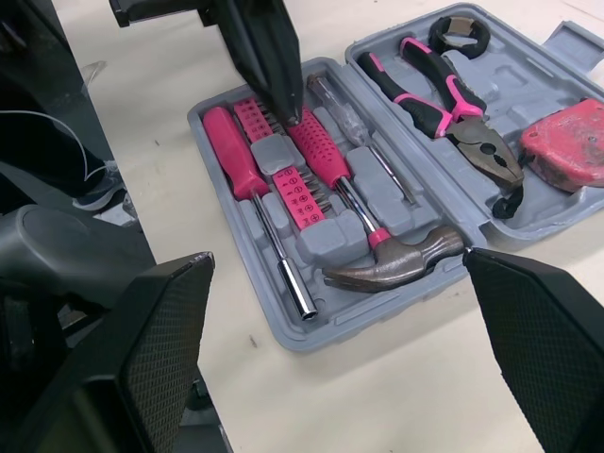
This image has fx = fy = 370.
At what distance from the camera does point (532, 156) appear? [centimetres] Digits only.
22.4
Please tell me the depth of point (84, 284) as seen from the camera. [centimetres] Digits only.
34.6
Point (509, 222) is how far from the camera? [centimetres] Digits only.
20.8
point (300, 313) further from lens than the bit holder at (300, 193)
No.
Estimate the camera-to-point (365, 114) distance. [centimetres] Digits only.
25.7
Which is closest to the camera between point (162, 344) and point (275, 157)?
point (162, 344)
